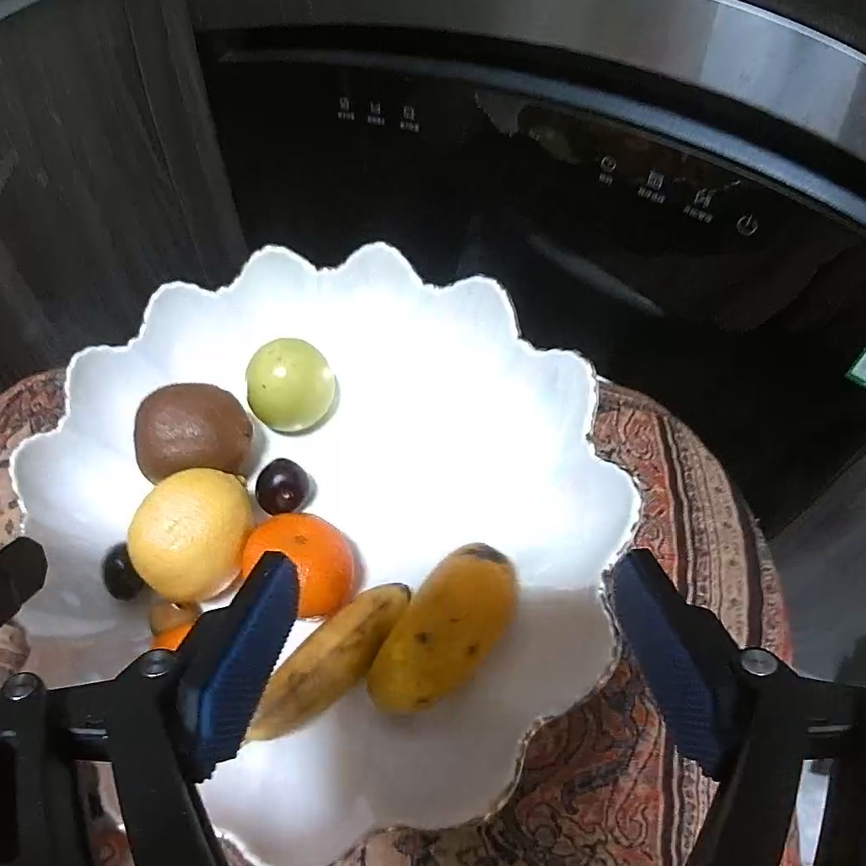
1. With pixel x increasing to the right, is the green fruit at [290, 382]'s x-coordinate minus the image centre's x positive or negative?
negative
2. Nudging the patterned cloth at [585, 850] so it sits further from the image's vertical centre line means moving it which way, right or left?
right
